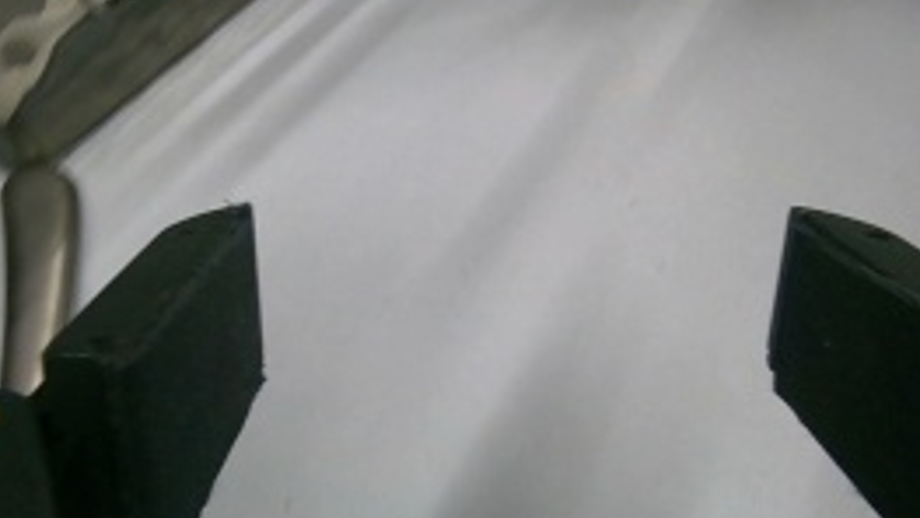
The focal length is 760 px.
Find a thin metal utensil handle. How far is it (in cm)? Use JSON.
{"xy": [40, 204], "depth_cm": 18.5}
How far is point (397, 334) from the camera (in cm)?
17.6
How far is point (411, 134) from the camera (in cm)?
21.6
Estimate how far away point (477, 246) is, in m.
0.193
